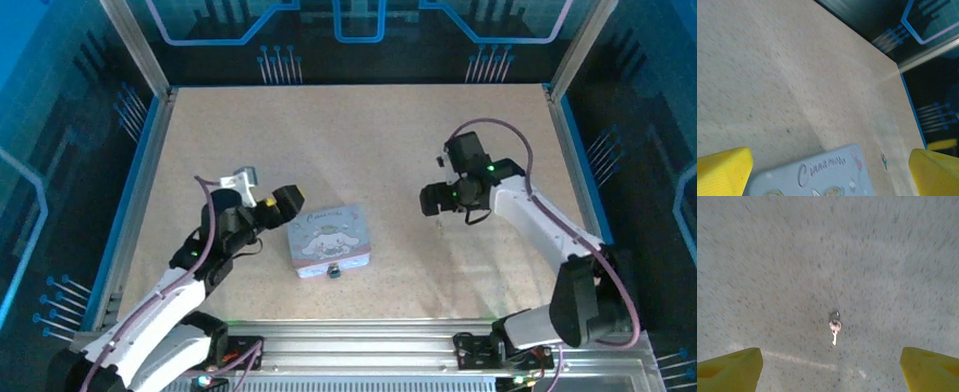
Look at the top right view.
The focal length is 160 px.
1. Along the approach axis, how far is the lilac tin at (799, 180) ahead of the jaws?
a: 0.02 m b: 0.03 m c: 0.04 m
c
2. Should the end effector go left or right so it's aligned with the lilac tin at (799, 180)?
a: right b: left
b
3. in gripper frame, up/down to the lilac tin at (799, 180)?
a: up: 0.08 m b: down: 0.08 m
b
